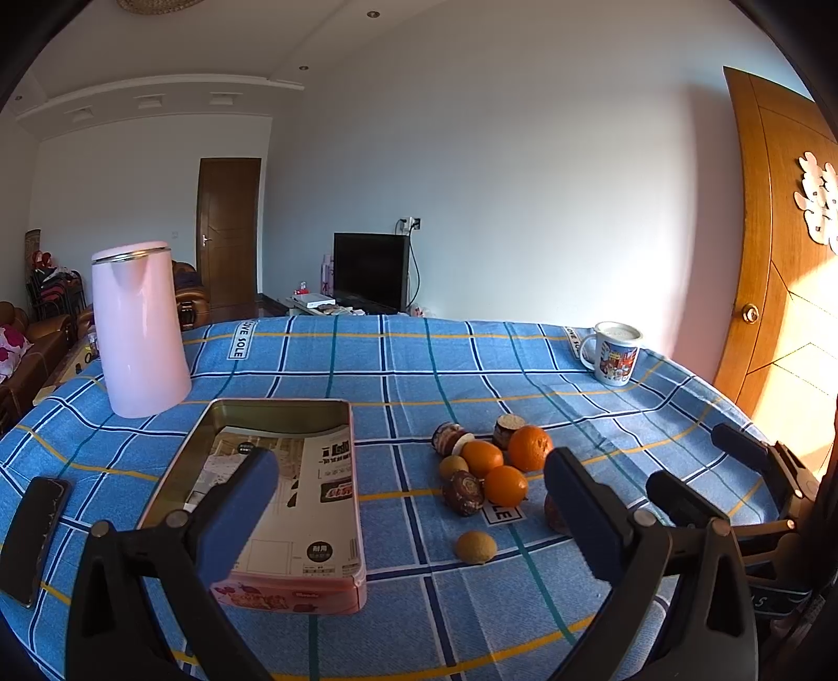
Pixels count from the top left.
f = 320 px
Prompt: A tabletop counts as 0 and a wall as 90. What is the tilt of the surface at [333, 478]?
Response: 9 deg

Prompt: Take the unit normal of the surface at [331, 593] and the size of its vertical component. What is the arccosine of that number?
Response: 85 deg

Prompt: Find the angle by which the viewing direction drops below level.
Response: 19 deg

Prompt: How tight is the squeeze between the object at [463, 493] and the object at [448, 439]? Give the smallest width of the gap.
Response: 4 centimeters

